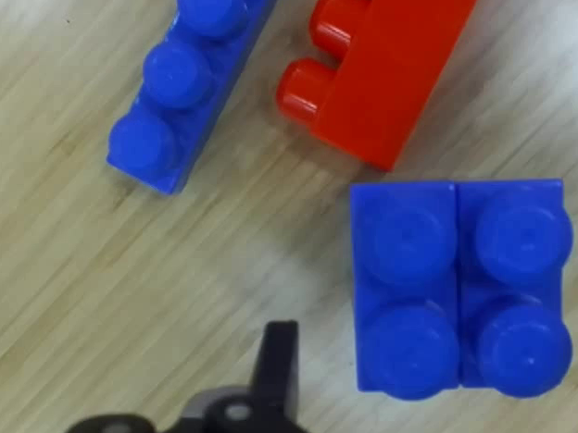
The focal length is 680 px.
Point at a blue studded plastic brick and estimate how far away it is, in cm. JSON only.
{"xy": [194, 65], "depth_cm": 27.0}
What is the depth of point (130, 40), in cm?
30.5
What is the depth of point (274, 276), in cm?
32.0
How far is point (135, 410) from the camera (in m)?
0.327
